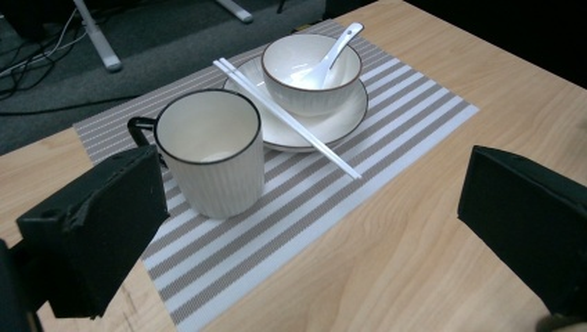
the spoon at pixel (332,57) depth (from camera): 0.367 meters.
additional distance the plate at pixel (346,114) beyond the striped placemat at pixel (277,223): 0.074 meters.
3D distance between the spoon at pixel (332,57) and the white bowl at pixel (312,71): 0.031 meters.
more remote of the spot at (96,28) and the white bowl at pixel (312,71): The spot at (96,28).
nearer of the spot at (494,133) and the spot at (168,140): The spot at (168,140).
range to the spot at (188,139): 0.292 meters.
